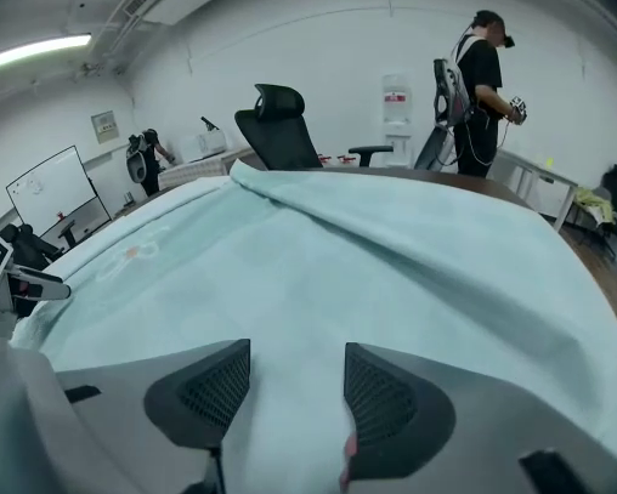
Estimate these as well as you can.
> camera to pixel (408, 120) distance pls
The camera is 1500 mm from pixel (408, 120).
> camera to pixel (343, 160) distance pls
The camera is 1770 mm from pixel (343, 160).
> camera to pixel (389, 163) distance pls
The camera is 1709 mm from pixel (389, 163).
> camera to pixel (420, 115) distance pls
The camera is 1489 mm from pixel (420, 115).
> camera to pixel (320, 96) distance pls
The camera is 1674 mm from pixel (320, 96).
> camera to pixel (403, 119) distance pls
The camera is 1484 mm from pixel (403, 119).
